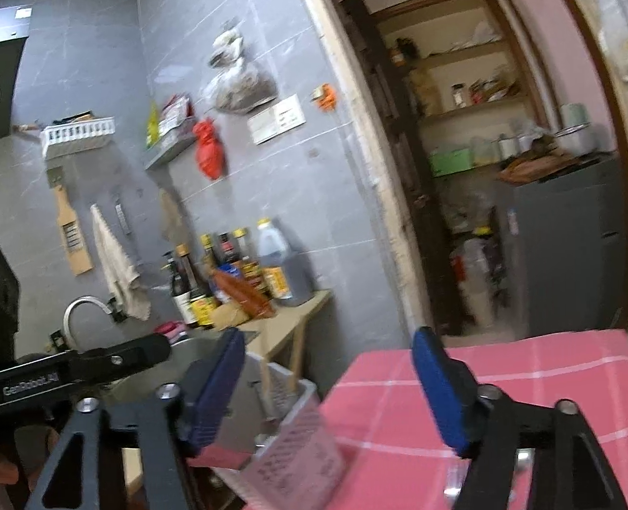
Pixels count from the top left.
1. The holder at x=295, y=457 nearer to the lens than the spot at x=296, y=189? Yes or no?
yes
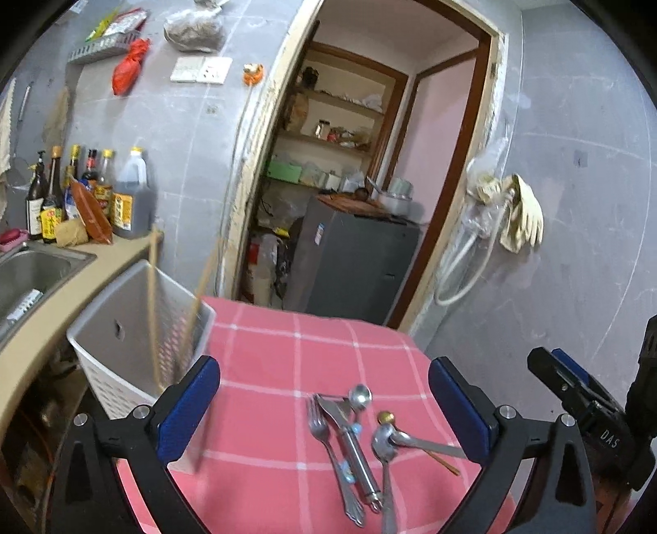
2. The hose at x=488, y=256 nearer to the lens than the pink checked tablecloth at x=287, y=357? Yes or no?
no
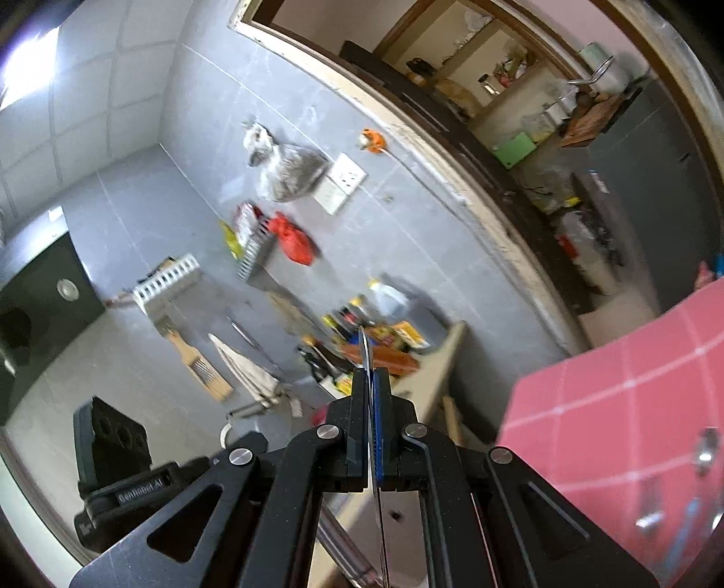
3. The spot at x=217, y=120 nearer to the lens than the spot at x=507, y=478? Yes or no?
no
